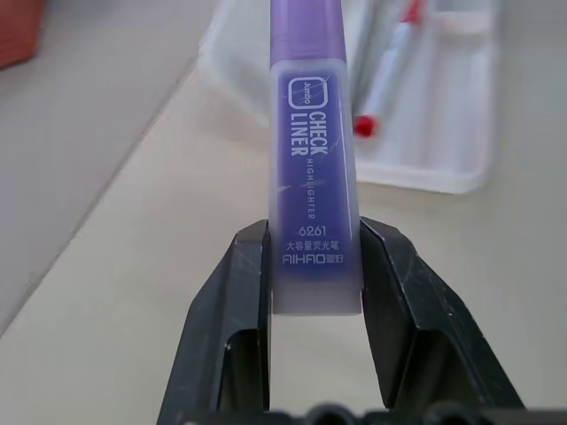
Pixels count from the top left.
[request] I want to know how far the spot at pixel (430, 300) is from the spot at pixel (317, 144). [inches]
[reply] Approx. 1.9in.
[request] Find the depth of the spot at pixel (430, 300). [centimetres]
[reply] Approx. 6.3cm.
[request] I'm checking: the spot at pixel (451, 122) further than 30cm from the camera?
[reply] Nope.
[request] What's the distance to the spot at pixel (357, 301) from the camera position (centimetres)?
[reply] Approx. 8.2cm.
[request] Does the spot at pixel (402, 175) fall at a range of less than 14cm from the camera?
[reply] Nope.
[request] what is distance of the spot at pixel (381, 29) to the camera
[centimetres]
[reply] Approx. 26.8cm.
